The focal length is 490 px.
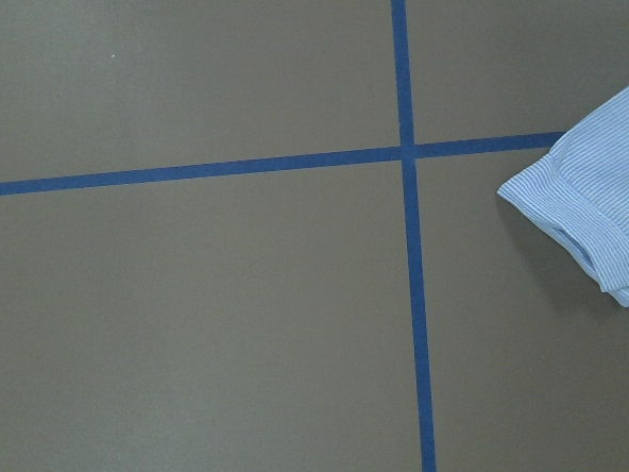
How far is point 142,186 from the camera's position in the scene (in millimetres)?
379

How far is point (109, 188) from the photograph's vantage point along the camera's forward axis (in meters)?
0.382

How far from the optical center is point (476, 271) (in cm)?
35.2

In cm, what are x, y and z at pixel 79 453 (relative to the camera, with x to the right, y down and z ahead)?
(-18.6, 17.2, 38.8)

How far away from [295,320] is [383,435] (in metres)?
0.104

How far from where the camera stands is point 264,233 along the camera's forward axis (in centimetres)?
36.9

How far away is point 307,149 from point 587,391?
25.9 centimetres

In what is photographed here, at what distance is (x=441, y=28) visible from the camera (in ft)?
1.157

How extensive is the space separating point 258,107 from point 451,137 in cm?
14.2

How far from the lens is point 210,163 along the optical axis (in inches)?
14.69

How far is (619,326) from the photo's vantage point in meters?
0.341

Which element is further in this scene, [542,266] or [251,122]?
[251,122]

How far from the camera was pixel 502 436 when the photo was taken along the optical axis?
351 millimetres

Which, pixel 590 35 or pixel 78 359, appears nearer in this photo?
pixel 590 35

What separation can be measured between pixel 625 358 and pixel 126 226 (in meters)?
0.372

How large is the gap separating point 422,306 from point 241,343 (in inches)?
5.37

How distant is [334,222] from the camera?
36.3 cm

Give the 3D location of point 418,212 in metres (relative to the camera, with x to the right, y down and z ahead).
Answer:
(0.074, -0.017, 0.356)

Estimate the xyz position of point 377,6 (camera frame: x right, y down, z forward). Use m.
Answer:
(0.046, -0.166, 0.358)

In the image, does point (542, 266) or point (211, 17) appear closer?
point (542, 266)

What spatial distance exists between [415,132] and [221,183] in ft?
0.486
